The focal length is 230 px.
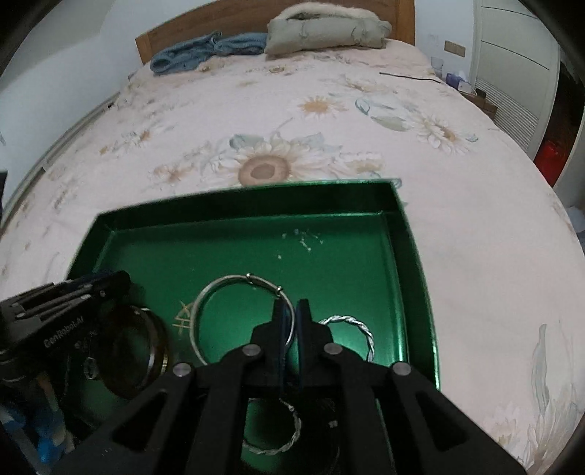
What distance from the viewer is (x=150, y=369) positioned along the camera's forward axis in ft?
0.34

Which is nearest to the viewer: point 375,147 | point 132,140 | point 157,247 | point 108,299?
point 108,299

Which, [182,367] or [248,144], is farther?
[248,144]

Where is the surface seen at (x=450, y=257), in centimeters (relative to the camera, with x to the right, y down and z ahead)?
(12.0, 0.9, 13.6)

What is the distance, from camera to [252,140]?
0.26 meters

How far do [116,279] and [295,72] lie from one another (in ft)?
2.16

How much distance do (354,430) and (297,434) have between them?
2.76 inches

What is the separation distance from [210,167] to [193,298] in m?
0.15

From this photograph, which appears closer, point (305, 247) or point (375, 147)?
point (305, 247)

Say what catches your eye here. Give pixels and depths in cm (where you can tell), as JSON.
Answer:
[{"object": "dark amber bangle", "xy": [153, 350]}, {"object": "plain silver bangle", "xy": [205, 303]}, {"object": "shiny green tray", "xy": [238, 199], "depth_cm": 16.8}, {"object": "twisted silver bangle", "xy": [360, 325]}]

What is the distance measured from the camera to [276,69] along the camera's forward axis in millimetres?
566

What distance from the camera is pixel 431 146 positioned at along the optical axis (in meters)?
0.23

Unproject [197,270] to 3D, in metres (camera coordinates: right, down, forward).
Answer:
(-0.069, 0.018, 0.159)

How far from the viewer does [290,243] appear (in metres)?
0.16

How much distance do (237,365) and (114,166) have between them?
437 millimetres

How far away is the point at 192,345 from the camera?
0.13 meters

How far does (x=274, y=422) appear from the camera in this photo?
0.09m

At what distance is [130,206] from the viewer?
17.6 centimetres
